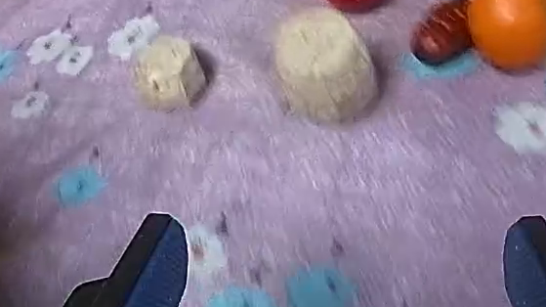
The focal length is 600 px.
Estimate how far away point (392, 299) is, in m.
0.162
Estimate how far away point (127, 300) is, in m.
0.085
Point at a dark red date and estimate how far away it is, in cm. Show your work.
Position in the image: (444, 28)
Edges: (435, 4), (445, 63)
Size in pixels = sqrt((445 - 435)^2 + (63 - 4)^2) = 60 px
Real size ≈ 2.1 cm
Depth = focal length * real size / size in pixels = 600 * 2.1 / 60 = 21.0 cm
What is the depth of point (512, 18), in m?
0.187
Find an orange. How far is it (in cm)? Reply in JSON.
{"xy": [513, 16], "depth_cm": 18.7}
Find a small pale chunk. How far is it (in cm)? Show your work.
Position in the image: (171, 74)
Edges: (170, 35), (170, 109)
Size in pixels = 109 - 35 = 74 px
Real size ≈ 2.8 cm
Depth = focal length * real size / size in pixels = 600 * 2.8 / 74 = 22.7 cm
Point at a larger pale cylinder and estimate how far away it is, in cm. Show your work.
Position in the image: (327, 65)
Edges: (307, 8), (341, 124)
Size in pixels = sqrt((341 - 307)^2 + (124 - 8)^2) = 121 px
Real size ≈ 4.0 cm
Depth = focal length * real size / size in pixels = 600 * 4.0 / 121 = 19.8 cm
